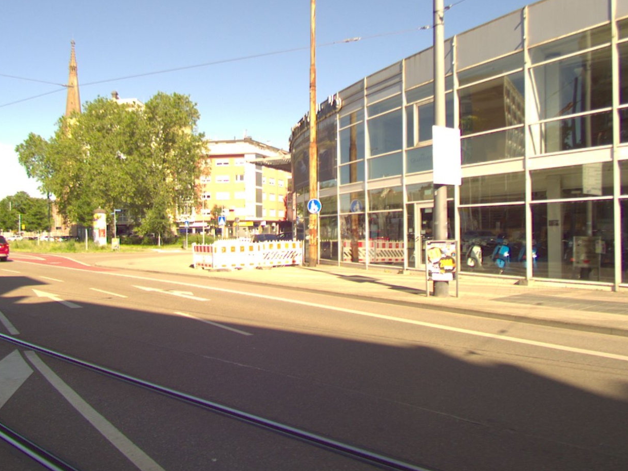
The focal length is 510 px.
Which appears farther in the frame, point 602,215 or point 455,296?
point 602,215

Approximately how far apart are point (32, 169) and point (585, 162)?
75619mm

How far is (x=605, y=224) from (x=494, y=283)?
774 centimetres

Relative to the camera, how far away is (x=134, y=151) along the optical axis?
60567mm

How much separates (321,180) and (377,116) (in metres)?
4.74

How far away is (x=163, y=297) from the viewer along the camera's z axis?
12.2 metres

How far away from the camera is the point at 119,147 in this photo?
6435cm

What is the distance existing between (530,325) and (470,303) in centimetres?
204

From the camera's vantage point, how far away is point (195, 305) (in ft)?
35.7

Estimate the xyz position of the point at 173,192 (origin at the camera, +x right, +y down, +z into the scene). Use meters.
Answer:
(-16.99, -4.98, 59.94)

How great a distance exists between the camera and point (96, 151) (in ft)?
206

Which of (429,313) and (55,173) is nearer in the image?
(429,313)

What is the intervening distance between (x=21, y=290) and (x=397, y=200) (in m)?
13.6

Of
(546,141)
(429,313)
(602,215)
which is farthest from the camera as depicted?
(602,215)

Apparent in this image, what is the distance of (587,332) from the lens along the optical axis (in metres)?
8.60

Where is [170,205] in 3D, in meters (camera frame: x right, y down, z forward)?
(-18.03, -3.63, 62.47)

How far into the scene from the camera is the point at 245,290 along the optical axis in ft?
48.3

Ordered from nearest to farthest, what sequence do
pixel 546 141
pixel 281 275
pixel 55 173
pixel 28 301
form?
1. pixel 28 301
2. pixel 546 141
3. pixel 281 275
4. pixel 55 173

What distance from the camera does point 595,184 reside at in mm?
14220

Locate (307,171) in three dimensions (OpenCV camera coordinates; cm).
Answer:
(-35, -301, 2509)

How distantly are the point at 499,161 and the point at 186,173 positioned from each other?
2065 inches

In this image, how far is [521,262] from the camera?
16.0m

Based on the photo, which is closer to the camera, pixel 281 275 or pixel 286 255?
pixel 281 275
